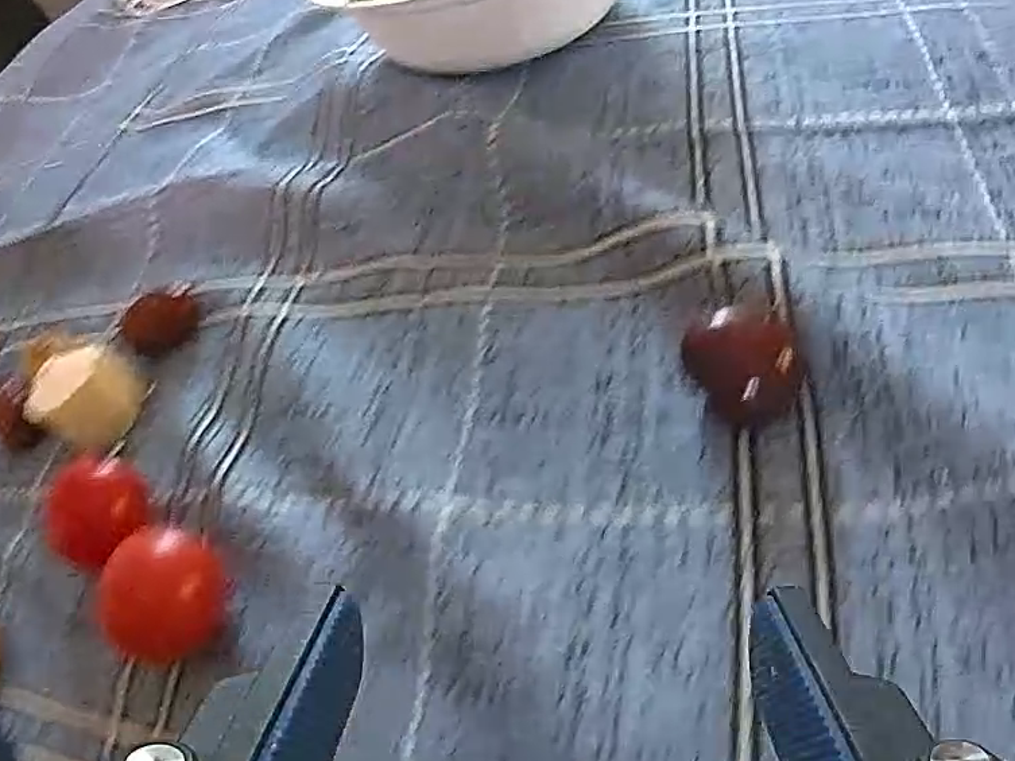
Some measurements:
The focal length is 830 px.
If the robot clears objects from left to right in the image, which does it pick first, the round brown fruit located at column 743, row 356 or the red tomato located at column 166, row 587?
the red tomato
Bucketing x into two bins where bin 0 is the left half, which does the round brown fruit located at column 743, row 356 fall in, column 0 or column 1?
column 1
Which border of the image, right or left, is nearer to the red tomato located at column 166, row 587?
left
